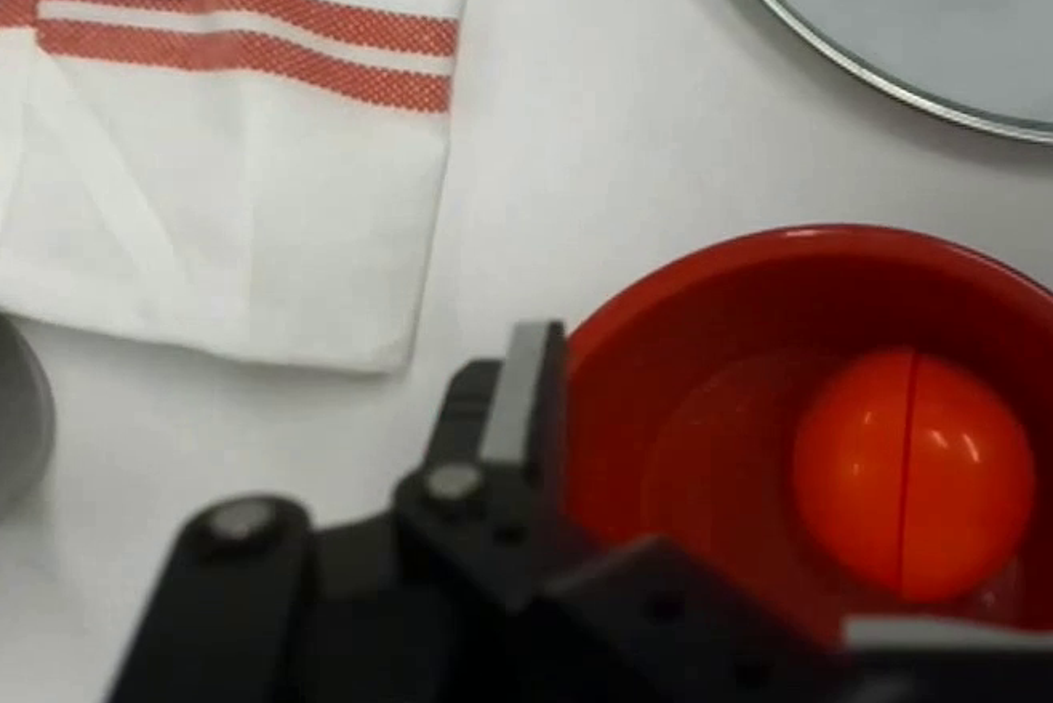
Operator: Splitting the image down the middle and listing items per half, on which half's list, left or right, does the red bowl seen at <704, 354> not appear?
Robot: left
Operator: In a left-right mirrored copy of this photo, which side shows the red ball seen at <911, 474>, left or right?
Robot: left
